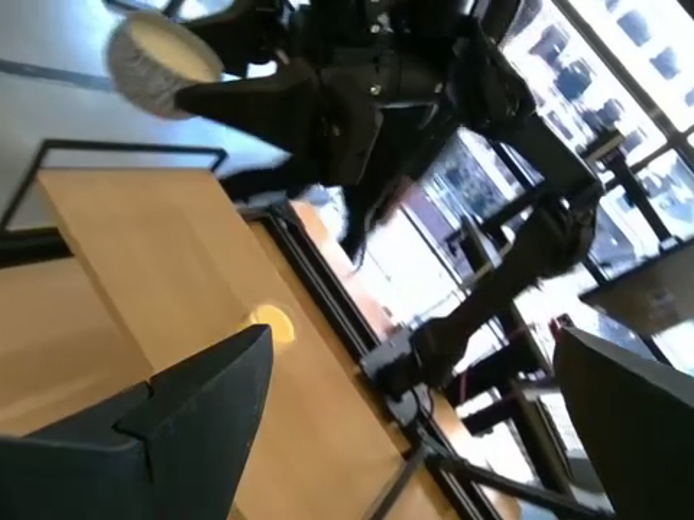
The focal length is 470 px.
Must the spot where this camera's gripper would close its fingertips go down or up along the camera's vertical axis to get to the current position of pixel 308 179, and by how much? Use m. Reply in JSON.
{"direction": "up", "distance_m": 0.076}

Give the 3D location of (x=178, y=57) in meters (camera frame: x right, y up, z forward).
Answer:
(-0.101, 0.122, 0.285)

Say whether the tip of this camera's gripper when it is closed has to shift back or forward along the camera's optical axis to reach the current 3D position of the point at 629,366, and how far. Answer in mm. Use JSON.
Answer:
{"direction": "back", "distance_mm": 29}

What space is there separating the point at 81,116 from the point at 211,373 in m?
2.144

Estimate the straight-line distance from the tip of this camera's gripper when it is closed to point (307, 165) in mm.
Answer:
228

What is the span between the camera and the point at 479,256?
1.188 meters

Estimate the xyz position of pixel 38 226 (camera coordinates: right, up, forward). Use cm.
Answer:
(-33.2, 3.6, 51.6)

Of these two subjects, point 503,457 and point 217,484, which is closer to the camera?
point 217,484

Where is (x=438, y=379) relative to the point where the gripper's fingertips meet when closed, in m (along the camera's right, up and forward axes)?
(0.132, -0.170, 0.628)

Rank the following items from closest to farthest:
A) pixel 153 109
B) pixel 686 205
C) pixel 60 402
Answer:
pixel 153 109, pixel 60 402, pixel 686 205

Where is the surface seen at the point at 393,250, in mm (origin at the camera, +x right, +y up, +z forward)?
(310, 60, 3042)

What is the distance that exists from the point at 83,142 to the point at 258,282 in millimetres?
208

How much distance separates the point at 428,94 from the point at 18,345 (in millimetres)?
436

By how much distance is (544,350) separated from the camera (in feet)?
3.319

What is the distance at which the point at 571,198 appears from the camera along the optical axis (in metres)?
0.512

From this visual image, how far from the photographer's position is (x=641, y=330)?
1188 millimetres

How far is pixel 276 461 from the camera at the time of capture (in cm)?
39.5

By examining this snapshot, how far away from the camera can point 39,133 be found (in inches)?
66.24

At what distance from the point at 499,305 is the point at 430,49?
402 millimetres

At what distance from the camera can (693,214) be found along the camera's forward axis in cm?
279.7

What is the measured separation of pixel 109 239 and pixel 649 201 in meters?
1.204

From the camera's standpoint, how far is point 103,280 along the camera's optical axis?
38.2 centimetres

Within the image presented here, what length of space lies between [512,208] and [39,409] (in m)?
1.065

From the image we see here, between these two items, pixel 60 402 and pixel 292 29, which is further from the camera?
pixel 60 402

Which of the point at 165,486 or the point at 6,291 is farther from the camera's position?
the point at 6,291

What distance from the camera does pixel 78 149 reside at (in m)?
0.403

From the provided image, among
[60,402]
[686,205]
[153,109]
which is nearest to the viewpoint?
[153,109]
